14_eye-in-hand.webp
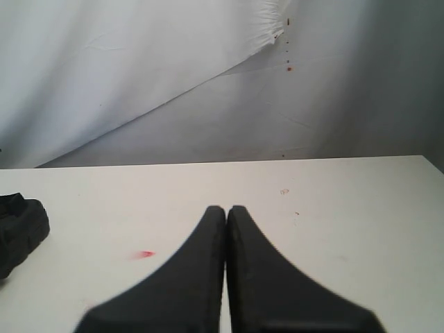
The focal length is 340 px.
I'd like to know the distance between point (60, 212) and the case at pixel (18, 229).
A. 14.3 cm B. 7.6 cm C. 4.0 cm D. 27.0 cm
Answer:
A
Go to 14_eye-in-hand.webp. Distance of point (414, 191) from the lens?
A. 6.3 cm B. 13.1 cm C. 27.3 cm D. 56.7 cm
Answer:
D
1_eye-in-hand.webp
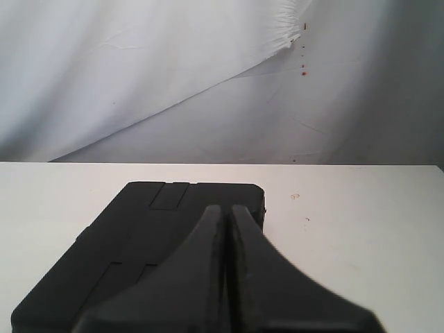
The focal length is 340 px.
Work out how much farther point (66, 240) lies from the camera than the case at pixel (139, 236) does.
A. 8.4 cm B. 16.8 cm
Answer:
A
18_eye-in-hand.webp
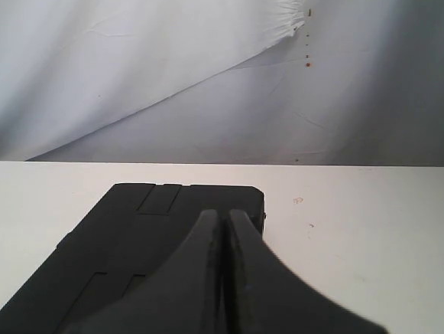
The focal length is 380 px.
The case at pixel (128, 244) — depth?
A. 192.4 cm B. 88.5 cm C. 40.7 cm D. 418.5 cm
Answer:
C
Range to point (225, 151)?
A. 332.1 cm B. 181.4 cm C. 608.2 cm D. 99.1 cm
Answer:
D
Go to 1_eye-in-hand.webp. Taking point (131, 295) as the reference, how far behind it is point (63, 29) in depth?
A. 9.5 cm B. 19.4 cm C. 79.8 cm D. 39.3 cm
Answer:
C
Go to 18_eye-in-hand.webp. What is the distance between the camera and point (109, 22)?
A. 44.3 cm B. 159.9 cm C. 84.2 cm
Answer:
C
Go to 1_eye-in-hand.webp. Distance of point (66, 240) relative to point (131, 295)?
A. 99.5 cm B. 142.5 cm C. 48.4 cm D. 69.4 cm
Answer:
C
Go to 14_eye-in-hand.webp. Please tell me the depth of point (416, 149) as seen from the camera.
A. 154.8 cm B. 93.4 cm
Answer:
B
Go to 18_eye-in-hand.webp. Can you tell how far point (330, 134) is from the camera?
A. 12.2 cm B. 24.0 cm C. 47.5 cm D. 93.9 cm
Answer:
D
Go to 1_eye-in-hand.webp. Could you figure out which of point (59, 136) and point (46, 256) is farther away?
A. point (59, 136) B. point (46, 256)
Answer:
A
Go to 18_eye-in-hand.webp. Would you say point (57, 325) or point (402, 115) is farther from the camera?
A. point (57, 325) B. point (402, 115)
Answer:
B
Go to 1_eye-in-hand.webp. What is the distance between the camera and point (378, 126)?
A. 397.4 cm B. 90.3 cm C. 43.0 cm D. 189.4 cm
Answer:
B
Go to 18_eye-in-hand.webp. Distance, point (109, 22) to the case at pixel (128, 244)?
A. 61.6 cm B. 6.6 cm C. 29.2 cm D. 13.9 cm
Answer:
A
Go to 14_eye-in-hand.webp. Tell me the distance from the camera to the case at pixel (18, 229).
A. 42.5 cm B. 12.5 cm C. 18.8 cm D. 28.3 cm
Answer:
A
